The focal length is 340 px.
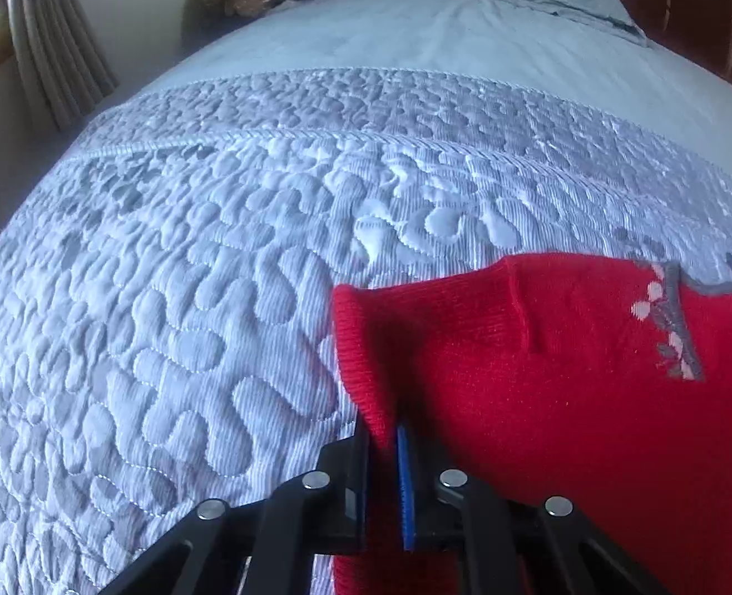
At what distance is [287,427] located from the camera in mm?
116

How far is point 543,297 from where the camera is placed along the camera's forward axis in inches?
5.34

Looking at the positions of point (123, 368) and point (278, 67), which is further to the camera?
point (278, 67)

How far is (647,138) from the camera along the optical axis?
23.7cm

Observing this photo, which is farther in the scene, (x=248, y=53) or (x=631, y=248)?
(x=248, y=53)

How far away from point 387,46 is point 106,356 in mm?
448

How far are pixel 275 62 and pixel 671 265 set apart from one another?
0.46 m

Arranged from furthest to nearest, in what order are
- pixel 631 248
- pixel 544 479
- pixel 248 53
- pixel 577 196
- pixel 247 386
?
pixel 248 53 → pixel 577 196 → pixel 631 248 → pixel 247 386 → pixel 544 479

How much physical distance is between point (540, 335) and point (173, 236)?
19.7 cm

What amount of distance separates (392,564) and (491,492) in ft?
0.15

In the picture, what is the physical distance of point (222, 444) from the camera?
11.2 cm

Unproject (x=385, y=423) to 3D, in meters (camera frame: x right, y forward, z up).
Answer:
(0.006, 0.100, -0.039)

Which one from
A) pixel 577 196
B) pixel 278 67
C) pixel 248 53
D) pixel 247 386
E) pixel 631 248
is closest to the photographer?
pixel 247 386

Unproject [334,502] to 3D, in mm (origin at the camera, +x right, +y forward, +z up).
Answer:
(-8, 69, -47)

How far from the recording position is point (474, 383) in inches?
4.58

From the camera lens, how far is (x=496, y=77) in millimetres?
295

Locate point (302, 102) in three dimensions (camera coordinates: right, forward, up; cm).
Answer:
(-5.7, 26.2, 17.3)

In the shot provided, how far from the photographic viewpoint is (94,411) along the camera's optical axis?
0.384 ft

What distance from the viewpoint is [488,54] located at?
1.131ft

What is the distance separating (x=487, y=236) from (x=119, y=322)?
195mm

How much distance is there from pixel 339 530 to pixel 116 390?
127mm

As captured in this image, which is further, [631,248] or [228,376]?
[631,248]

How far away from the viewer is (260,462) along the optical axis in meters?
0.11
